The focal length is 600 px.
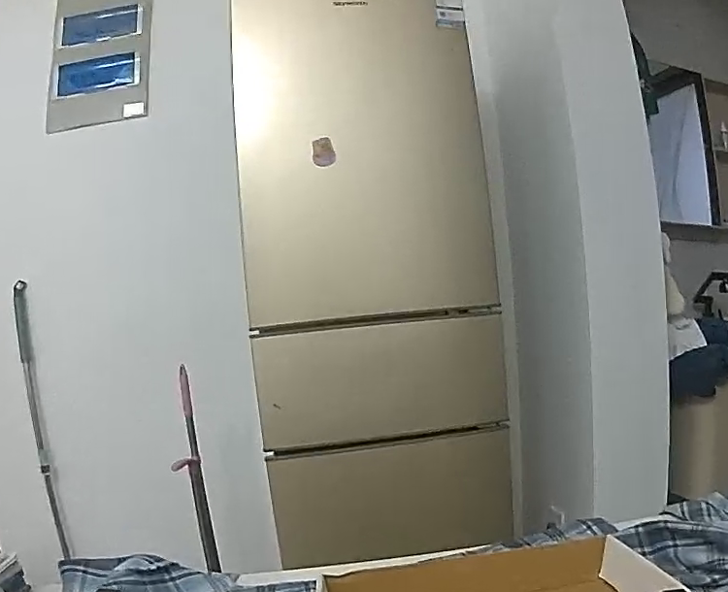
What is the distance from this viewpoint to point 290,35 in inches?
47.78

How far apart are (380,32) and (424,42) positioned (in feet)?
0.328

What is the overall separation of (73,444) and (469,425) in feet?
3.757

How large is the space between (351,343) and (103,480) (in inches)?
36.94

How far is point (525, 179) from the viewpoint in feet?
5.454

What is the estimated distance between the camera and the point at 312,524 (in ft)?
3.812

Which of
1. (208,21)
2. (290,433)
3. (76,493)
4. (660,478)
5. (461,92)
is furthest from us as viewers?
(208,21)

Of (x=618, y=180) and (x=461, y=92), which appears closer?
(x=461, y=92)

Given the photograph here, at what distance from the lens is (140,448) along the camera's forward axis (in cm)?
159.9

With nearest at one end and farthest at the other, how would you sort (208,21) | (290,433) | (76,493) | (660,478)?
(290,433) → (660,478) → (76,493) → (208,21)

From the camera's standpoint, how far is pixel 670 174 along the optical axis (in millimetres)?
1951

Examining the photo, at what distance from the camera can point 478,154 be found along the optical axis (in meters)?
1.256

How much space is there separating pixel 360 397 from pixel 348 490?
195mm

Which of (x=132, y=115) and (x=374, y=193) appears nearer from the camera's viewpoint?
(x=374, y=193)

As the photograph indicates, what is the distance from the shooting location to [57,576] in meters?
1.517

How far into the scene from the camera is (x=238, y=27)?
47.23 inches

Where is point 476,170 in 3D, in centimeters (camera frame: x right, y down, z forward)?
(23.5, -27.6, 125.3)

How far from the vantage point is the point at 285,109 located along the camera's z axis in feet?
3.948

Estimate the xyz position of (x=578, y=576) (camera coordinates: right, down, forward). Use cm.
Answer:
(17.5, 22.3, 42.2)

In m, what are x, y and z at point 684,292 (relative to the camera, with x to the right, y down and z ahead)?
(1.099, -0.054, 1.858)

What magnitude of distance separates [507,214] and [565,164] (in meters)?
0.387

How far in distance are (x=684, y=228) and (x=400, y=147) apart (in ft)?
3.912

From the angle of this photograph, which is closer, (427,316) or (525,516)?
(427,316)
